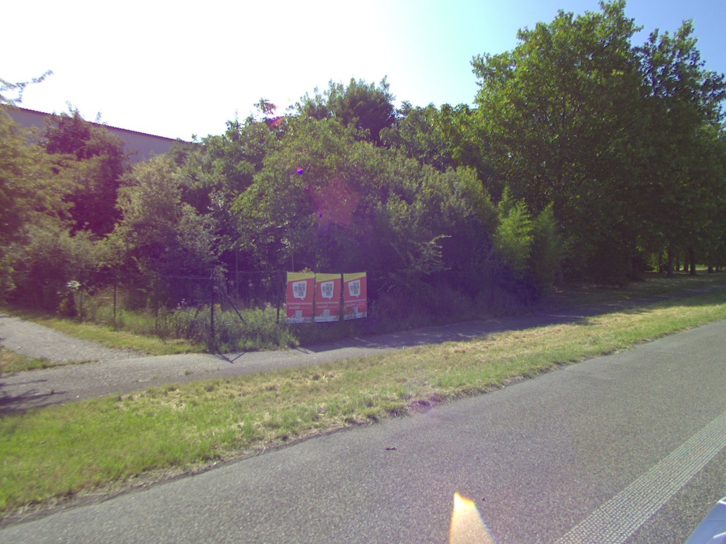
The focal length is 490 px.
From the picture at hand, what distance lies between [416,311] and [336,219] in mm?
3704

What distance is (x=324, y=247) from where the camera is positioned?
18279 mm

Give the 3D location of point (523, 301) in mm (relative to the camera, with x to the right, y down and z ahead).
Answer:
(6245, 1105, 19590)

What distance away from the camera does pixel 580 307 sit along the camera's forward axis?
20.5 metres

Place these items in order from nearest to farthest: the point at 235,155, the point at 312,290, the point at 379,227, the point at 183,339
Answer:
1. the point at 183,339
2. the point at 312,290
3. the point at 379,227
4. the point at 235,155

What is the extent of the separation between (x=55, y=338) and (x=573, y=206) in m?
26.8

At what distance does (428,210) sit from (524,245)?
444 cm

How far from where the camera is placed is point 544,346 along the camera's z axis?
9.09 meters

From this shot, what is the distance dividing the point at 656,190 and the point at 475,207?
1622 centimetres

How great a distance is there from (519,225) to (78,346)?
17.0 m

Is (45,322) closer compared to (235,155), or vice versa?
(45,322)

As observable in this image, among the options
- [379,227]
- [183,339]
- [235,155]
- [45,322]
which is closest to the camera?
[183,339]

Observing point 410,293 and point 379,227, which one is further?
point 379,227

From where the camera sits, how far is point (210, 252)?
769 inches

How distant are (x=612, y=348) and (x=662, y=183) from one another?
979 inches

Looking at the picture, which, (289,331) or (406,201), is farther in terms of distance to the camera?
(406,201)

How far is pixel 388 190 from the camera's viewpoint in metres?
19.6

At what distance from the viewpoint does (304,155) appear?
51.1 ft

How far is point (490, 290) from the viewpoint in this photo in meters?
18.3

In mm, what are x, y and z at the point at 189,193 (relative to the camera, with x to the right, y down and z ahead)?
(-7579, -3302, 21088)

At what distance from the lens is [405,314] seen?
48.0 feet

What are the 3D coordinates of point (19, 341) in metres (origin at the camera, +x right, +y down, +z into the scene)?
(-8.15, 1.58, 11.33)

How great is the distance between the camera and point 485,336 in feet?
38.6
